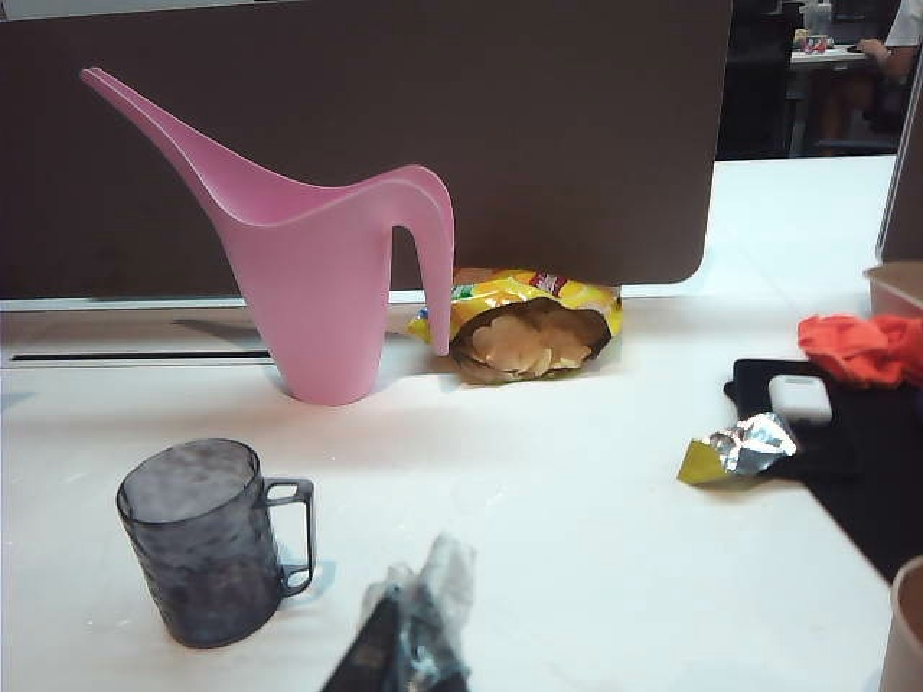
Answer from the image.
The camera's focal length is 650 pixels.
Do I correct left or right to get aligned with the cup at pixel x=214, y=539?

left

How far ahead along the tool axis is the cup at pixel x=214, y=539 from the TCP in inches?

about 7.3 inches

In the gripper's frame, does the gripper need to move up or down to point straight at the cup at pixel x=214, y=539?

down

